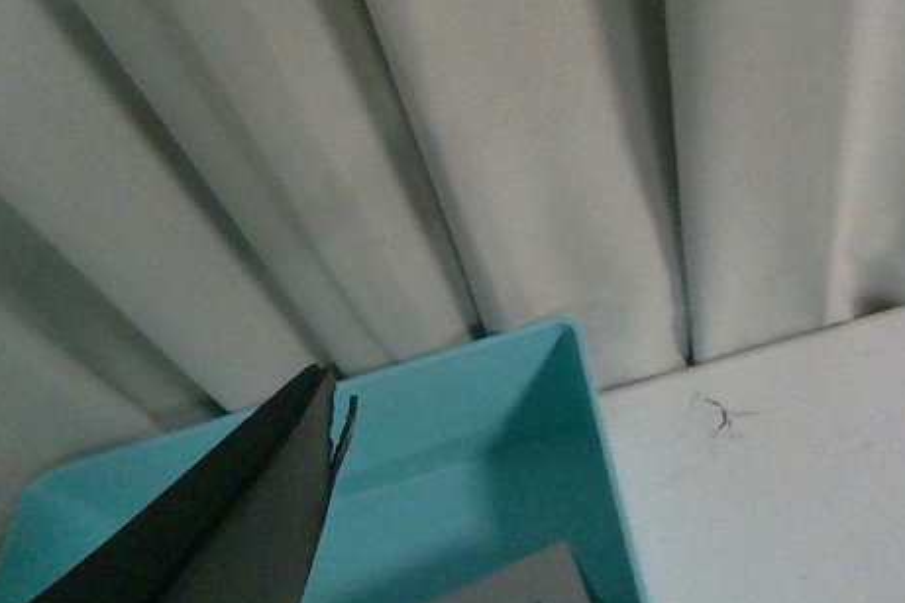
Moving straight along its axis, the tool tip reaches the level of the blue box near (479, 466) after 0.254 metres.
Lining the jaws up with the blue box near (479, 466) requires a translation of 0.056 metres to the left and 0.312 metres down.
